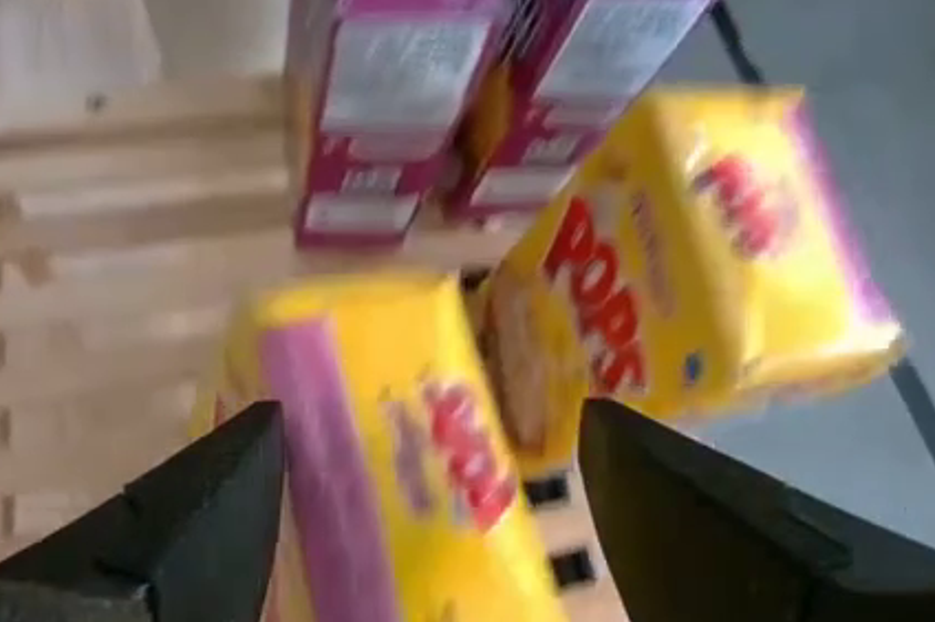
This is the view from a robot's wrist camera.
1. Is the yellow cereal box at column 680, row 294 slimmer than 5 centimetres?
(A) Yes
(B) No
B
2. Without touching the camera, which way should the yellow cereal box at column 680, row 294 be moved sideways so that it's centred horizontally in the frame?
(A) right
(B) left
B
